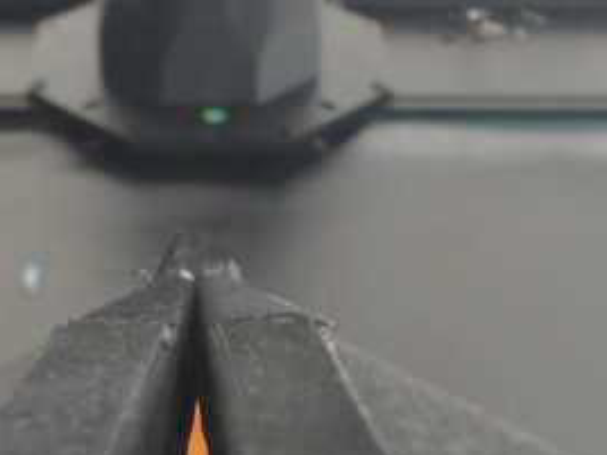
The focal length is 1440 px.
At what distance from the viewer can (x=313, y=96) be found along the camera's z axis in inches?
32.29

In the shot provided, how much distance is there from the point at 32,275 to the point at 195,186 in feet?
0.390

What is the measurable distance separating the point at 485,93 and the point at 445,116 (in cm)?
4.8

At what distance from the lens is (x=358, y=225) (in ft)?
2.437

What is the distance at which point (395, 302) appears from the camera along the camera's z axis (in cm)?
68.0

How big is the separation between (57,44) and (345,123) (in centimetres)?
19.2

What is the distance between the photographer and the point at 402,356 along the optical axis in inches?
25.22

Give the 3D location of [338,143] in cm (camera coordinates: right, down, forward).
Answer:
(2.0, -4.7, 81.6)

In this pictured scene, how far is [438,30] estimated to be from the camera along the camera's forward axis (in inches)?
38.68

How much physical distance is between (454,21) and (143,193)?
325mm

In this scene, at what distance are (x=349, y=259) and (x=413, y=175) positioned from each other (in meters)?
0.100

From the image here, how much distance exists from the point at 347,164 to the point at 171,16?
0.432 ft

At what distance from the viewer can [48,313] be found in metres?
0.660

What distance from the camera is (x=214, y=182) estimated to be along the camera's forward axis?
2.547 feet

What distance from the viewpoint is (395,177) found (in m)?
0.789

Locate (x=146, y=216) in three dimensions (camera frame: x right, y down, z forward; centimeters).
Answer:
(-8.1, -0.6, 74.1)

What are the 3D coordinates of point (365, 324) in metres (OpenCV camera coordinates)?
(0.028, 0.045, 0.663)

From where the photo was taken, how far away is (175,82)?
77.1 centimetres
